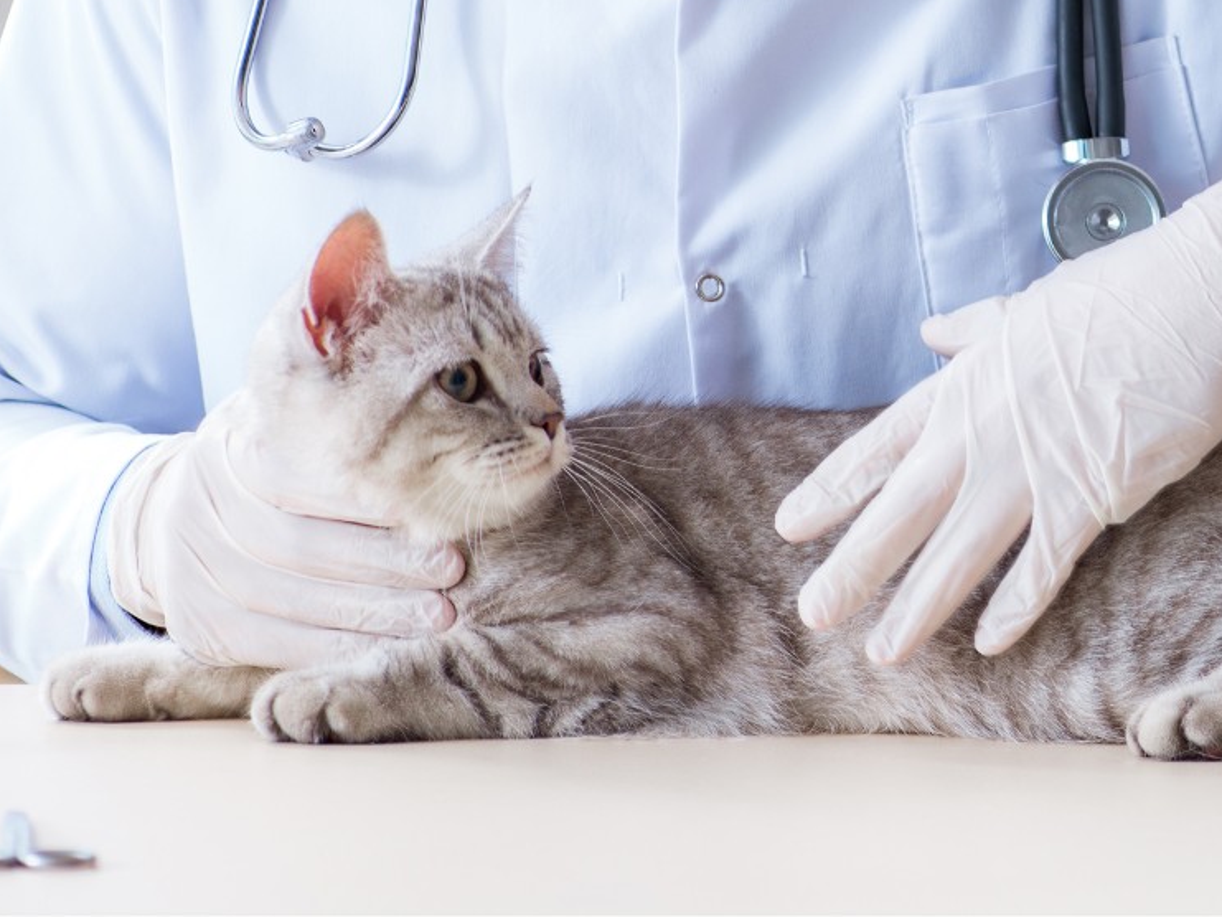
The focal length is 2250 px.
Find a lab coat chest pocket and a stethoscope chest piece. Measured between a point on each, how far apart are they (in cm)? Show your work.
Lab coat chest pocket: at (1018, 167), depth ≈ 84.5 cm
Stethoscope chest piece: at (1099, 206), depth ≈ 82.0 cm
Difference across the image ≈ 3.1 cm
Depth difference = 84.5 - 82.0 = 2.5 cm
Total distance = √(difference across the image² + depth difference²) = √(3.1² + 2.5²) = 4.0 cm
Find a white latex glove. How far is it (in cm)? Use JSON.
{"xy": [1064, 413], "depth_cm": 75.6}
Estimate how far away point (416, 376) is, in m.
0.781
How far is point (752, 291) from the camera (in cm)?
86.0
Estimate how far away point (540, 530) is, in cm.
80.7
